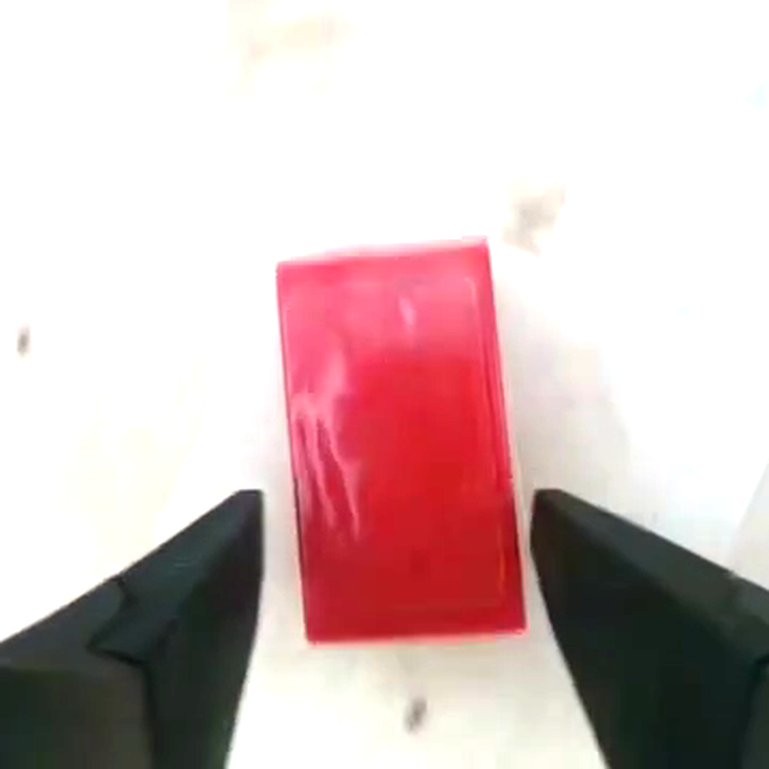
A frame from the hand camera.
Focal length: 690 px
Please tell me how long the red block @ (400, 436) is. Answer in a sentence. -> Tip to tip, the red block @ (400, 436) measures about 5.3 cm.
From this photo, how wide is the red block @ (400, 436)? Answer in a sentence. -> Edge to edge, the red block @ (400, 436) spans 2.9 cm.
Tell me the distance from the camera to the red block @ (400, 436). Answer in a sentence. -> In camera coordinates, the red block @ (400, 436) has a depth of 9.3 cm.
